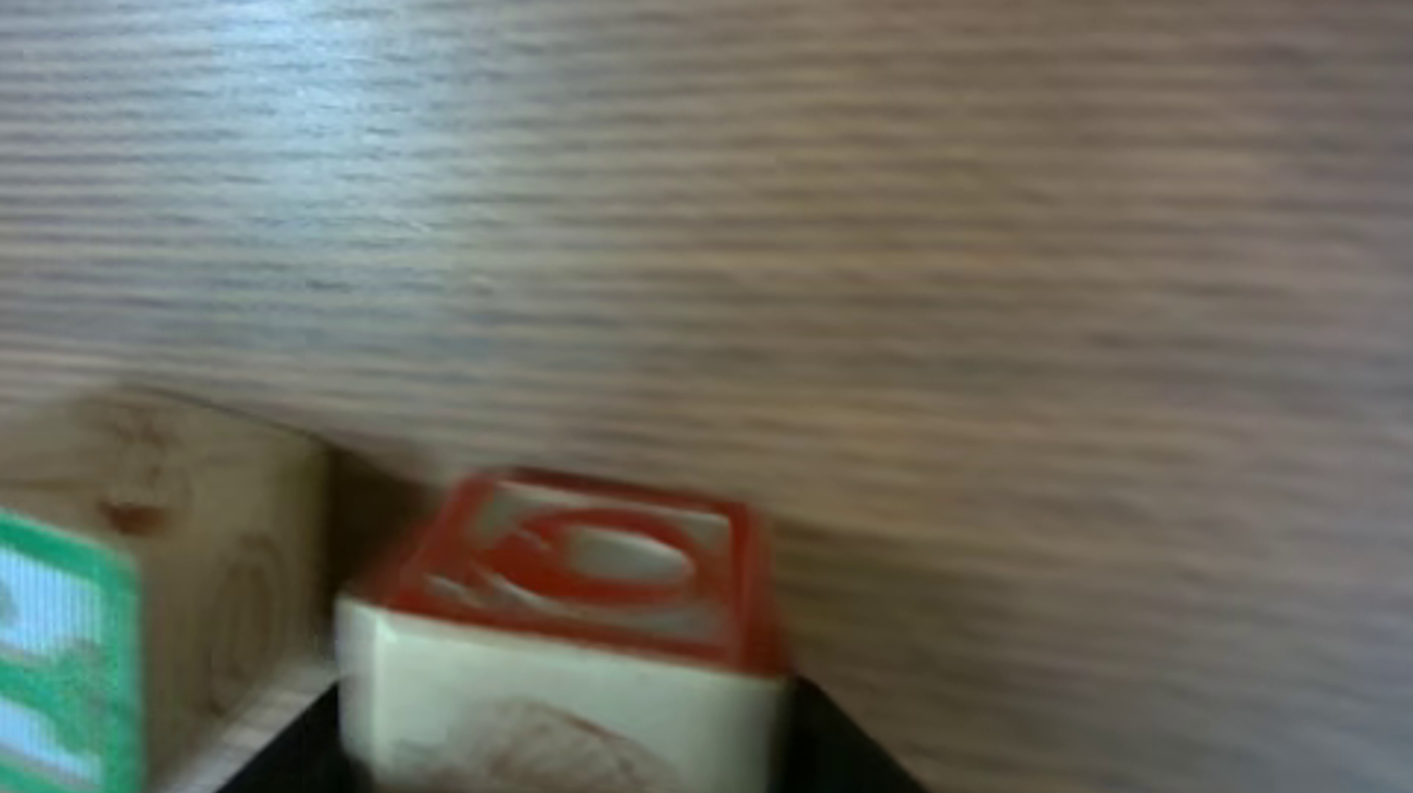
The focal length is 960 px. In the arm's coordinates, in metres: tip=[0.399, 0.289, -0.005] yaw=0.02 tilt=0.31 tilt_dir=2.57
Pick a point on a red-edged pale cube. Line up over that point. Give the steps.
Red-edged pale cube: pixel (559, 638)
Where the gripper would land: (576, 720)
Error right in the image ~ 0.004 m
Error up in the image ~ 0.021 m
Image right, in the arm's axes = (cos(yaw), sin(yaw)) = (cos(0.02), sin(0.02)) = (1.000, 0.020)
Image up, in the arm's axes = (-sin(yaw), cos(yaw)) = (-0.020, 1.000)
Move = error right * image right + error up * image up = 0.004 * (1.000, 0.020) + 0.021 * (-0.020, 1.000) = (0.004, 0.021) m
New position = tip + move = (0.399, 0.289) + (0.004, 0.021) = (0.403, 0.310) m
Length of the move = sqrt(0.004**2 + 0.021**2) = 0.021 m
Lined up to begin with (within 0.02 m)? 0.021 >= 0.02, so no
